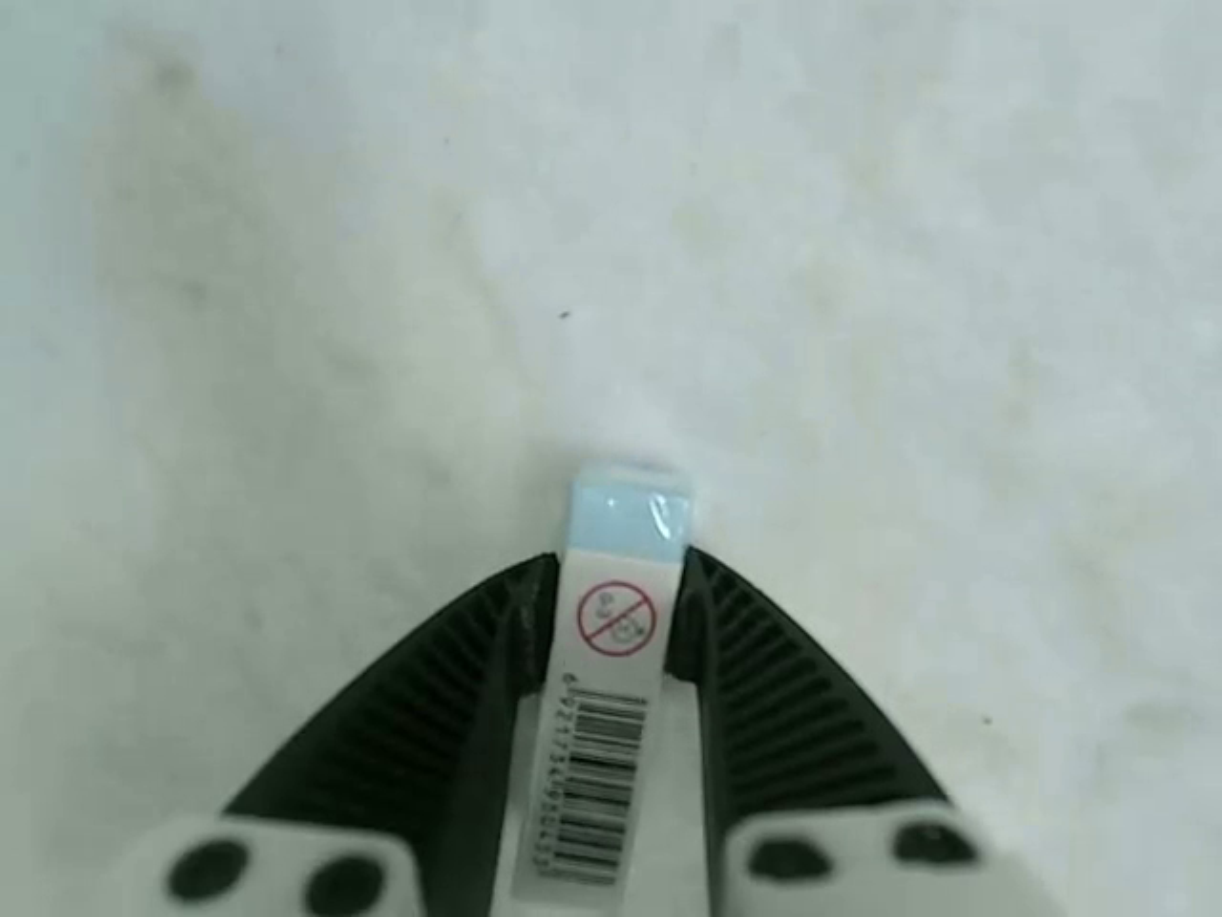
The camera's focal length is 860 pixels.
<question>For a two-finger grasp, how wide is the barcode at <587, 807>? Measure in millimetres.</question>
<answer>Approximately 13 mm.</answer>
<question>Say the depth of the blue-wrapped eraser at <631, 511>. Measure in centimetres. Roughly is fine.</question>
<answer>13 cm.</answer>
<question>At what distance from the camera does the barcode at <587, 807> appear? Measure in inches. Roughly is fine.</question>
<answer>Close to 5 in.</answer>
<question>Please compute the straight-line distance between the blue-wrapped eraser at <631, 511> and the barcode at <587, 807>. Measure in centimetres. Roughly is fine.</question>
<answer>About 5 cm apart.</answer>
